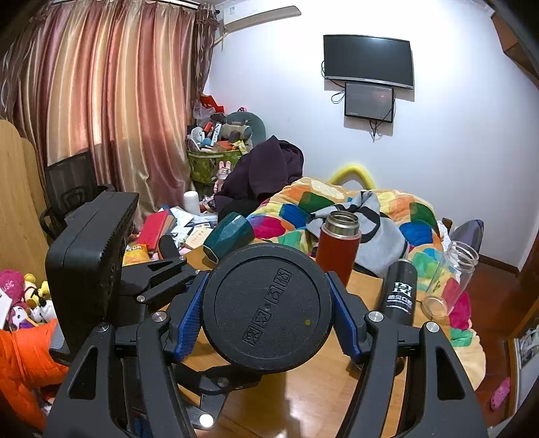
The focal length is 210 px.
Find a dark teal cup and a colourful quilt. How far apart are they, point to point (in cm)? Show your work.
Dark teal cup: at (232, 233), depth: about 37.9 cm
Colourful quilt: at (279, 221), depth: about 75.6 cm
Offset in the image plane: about 11.6 cm
Depth offset = 75.6 - 37.9 = 37.7 cm
Distance = sqrt(offset in the image plane^2 + depth offset^2) = sqrt(11.6^2 + 37.7^2) = 39.4 cm
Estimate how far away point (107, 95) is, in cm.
108.4
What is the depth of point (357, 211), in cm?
60.7
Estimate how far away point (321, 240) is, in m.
0.29
